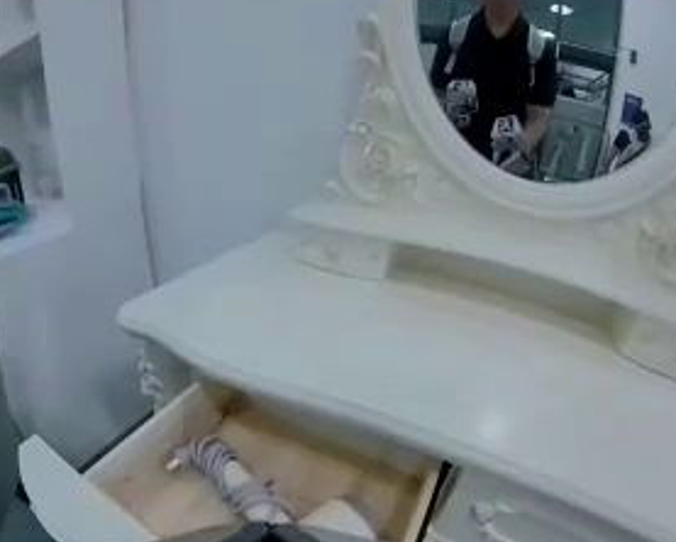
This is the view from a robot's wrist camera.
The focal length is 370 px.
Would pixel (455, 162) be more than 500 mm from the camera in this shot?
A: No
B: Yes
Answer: B
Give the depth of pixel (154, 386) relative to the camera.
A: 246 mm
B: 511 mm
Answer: B
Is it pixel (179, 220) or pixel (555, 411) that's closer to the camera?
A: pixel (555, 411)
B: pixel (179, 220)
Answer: A
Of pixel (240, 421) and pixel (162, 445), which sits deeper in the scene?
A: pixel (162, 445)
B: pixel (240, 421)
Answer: B
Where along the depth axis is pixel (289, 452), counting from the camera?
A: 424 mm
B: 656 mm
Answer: A
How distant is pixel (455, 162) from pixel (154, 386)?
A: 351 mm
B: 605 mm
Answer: B
